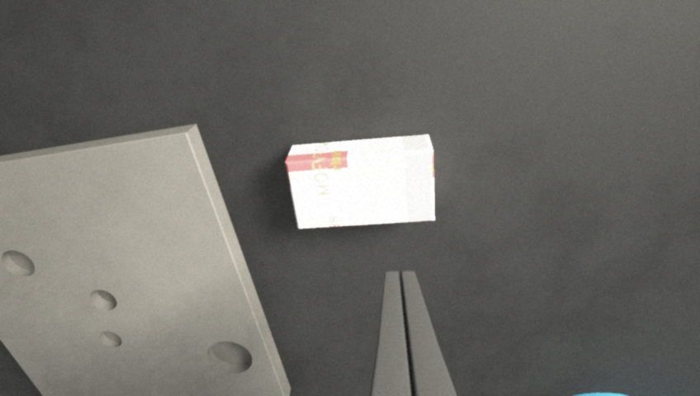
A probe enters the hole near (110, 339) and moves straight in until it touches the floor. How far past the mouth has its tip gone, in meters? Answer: roughly 0.003m
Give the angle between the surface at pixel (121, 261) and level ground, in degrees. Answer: roughly 0°
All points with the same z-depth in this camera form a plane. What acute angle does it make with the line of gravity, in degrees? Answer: roughly 62°
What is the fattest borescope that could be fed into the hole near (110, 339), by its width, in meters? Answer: roughly 0.010m
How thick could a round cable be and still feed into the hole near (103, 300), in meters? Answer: roughly 0.012m
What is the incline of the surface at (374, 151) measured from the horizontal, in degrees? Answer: roughly 89°
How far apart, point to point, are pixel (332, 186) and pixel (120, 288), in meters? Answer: roughly 0.110m
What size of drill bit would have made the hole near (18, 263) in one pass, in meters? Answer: roughly 0.014m
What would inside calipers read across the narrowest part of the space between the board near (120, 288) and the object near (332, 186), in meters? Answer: roughly 0.032m
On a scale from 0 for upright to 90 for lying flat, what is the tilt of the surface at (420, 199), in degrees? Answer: roughly 90°
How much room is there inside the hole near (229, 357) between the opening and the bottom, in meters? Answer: roughly 0.005m
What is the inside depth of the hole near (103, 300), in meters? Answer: roughly 0.005m
